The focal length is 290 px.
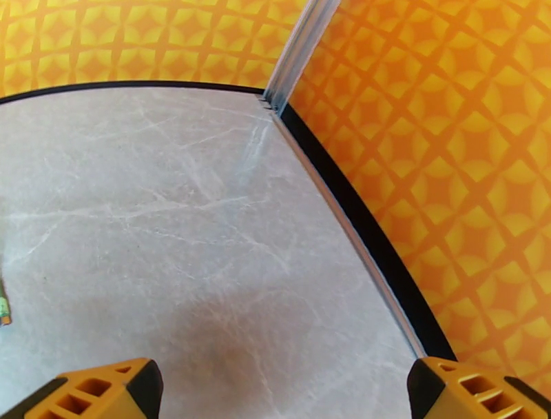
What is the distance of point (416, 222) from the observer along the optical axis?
337 mm

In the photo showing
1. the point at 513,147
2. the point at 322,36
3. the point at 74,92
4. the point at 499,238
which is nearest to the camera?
the point at 513,147

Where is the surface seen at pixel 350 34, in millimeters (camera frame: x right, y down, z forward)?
(105, -302, 377)

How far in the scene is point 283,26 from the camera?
42.1 cm

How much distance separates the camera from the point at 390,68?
334 millimetres

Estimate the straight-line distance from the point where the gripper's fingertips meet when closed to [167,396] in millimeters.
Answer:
123

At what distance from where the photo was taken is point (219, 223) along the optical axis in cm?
26.7

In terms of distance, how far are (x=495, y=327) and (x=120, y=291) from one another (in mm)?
374

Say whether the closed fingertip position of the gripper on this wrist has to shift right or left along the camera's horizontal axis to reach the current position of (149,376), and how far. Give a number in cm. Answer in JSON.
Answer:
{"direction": "left", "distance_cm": 4.8}

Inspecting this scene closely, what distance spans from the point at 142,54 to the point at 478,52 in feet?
1.549

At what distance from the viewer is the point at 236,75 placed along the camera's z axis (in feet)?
1.551

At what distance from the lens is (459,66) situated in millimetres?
251

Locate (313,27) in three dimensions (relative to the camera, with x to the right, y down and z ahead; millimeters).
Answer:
(51, -339, 410)

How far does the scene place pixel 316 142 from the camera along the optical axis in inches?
18.61

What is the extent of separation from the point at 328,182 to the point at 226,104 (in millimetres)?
197

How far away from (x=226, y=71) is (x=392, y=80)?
11.36 inches

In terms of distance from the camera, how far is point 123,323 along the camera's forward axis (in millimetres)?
174

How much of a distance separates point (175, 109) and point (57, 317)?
30.8 centimetres

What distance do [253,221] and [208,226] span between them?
0.047 metres

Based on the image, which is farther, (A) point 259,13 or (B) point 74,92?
(A) point 259,13

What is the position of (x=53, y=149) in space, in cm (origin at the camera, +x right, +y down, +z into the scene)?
(-25.6, -8.3, 23.0)

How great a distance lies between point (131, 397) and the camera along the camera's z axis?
2.60 inches

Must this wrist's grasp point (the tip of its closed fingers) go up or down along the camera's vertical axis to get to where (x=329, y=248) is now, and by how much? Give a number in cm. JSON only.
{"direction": "up", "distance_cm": 2.4}

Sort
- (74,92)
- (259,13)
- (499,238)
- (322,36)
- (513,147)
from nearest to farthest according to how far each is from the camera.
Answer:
1. (513,147)
2. (499,238)
3. (74,92)
4. (259,13)
5. (322,36)

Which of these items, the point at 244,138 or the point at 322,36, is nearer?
the point at 244,138

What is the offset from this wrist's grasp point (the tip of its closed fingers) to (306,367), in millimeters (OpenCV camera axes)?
(16, 65, 120)

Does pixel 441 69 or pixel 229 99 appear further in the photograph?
pixel 229 99
